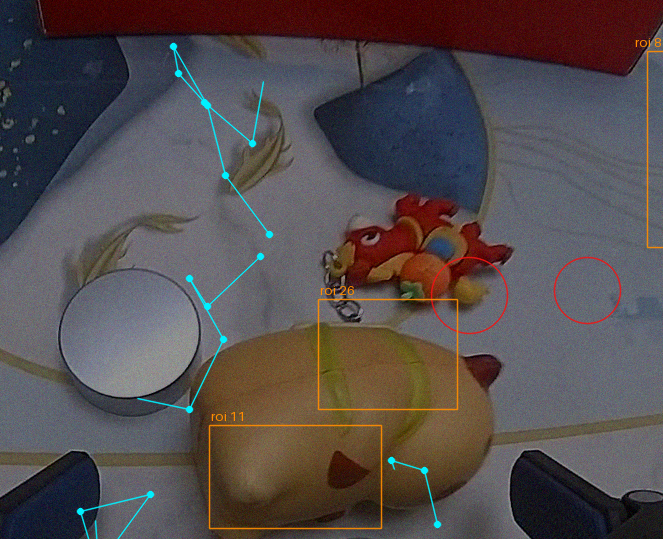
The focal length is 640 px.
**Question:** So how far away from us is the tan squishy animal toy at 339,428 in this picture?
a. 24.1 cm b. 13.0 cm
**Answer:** b

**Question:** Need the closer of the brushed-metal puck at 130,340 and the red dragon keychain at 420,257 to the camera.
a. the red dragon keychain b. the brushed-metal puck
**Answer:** b

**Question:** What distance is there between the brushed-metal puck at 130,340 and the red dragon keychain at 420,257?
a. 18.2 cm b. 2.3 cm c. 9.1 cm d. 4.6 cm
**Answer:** c

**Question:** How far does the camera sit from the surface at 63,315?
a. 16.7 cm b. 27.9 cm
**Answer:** a

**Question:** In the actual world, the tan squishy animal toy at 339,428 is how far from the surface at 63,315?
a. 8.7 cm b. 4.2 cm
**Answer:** a

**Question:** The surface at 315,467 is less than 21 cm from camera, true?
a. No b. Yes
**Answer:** b

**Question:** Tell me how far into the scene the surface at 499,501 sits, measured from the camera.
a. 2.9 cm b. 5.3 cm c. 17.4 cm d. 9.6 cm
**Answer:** c

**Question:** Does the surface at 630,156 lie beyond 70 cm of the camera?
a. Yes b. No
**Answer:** b

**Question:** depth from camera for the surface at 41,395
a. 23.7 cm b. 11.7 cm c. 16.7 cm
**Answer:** c

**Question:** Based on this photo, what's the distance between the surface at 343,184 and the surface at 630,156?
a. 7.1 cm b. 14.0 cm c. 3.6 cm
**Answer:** b

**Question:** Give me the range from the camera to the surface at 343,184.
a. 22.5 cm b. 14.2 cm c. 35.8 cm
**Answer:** a

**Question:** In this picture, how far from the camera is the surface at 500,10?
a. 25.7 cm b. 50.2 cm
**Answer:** a

